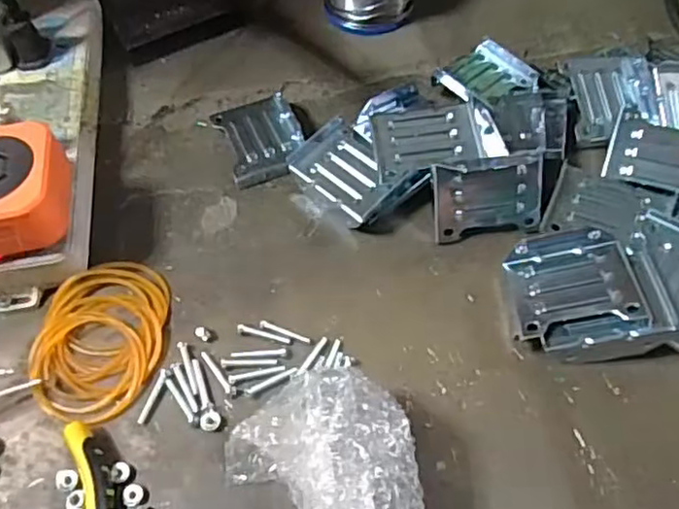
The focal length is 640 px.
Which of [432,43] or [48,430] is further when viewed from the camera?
[432,43]

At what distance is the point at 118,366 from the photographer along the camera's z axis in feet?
1.03

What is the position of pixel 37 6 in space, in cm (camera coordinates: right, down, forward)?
(-20.5, -16.8, 42.1)

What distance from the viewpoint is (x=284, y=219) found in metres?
0.36

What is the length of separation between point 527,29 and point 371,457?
0.34 metres

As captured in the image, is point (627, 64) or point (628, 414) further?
point (627, 64)

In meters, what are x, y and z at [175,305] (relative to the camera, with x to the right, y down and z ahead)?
(-0.086, 0.027, 0.334)

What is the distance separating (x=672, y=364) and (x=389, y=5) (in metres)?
0.29

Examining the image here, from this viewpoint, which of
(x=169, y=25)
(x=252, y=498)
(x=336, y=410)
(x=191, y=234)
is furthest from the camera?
(x=169, y=25)

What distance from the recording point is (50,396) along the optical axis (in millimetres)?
309

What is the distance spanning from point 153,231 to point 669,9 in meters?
0.38

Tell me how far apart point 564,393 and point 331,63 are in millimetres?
259

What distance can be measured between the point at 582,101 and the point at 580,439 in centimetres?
20.3

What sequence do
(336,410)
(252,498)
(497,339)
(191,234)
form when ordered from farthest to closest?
(191,234)
(497,339)
(252,498)
(336,410)

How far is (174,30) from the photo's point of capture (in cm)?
43.5

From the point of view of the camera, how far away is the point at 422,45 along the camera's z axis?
1.444 feet

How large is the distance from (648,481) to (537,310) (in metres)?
0.09

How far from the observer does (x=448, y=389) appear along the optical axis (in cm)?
31.0

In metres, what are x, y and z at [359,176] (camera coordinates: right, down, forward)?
(0.011, -0.044, 0.359)

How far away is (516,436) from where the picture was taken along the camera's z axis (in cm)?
29.7

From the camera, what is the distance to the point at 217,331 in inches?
12.84

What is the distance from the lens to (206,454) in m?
0.29
